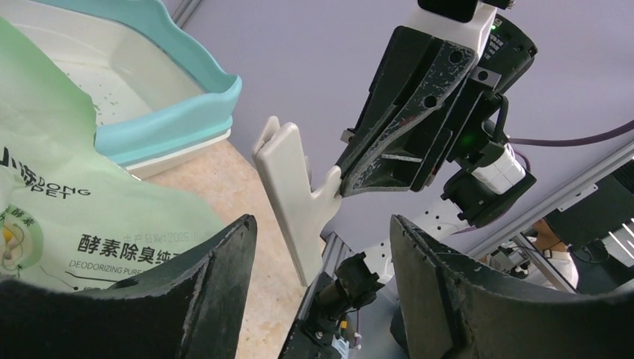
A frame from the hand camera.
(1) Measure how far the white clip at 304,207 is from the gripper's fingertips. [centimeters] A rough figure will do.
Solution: 1 cm
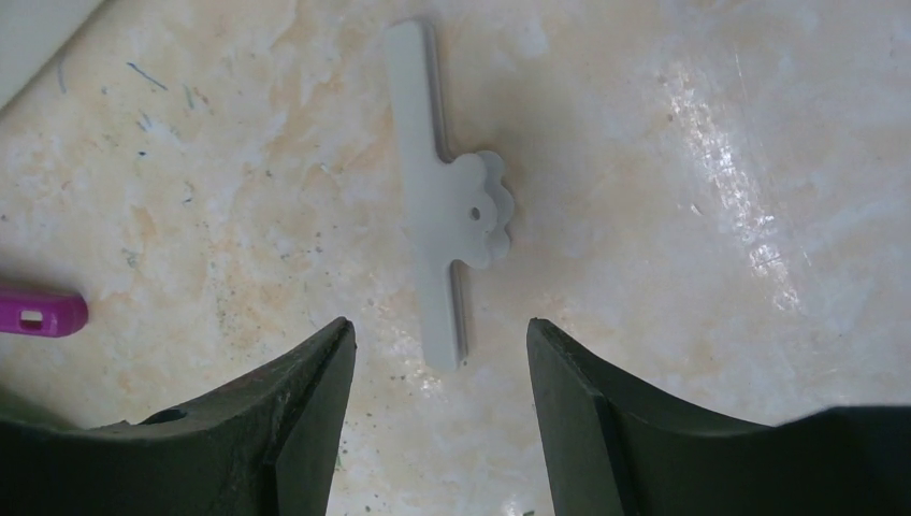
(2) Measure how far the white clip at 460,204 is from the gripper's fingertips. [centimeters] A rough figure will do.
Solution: 6 cm
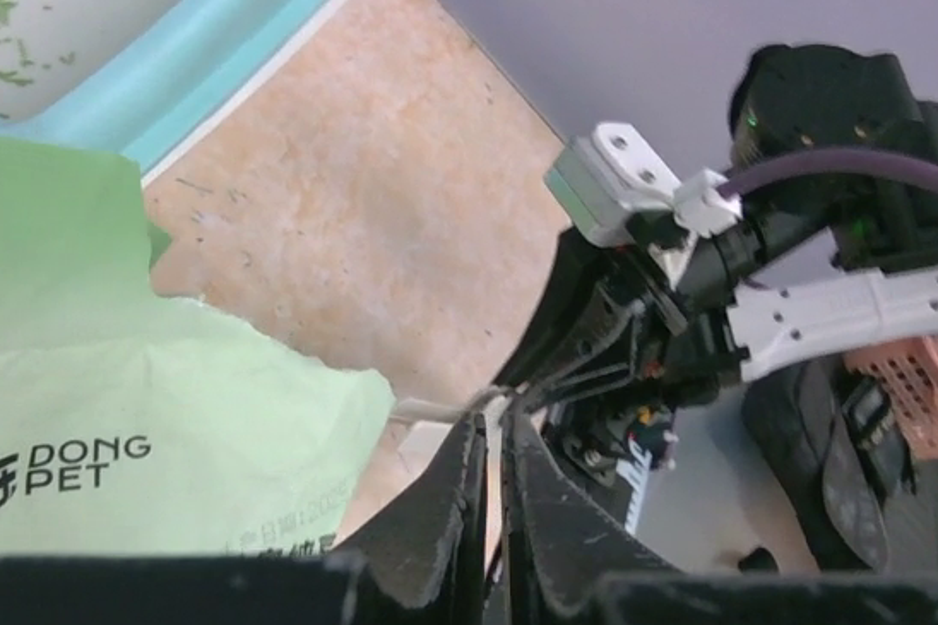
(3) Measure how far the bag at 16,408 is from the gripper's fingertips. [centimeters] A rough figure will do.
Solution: 15 cm
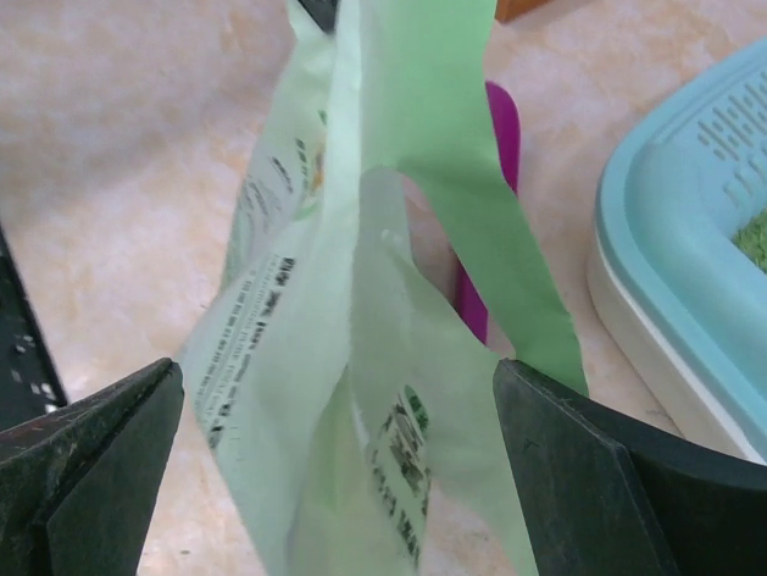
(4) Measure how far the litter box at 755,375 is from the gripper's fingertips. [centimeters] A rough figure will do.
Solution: 23 cm
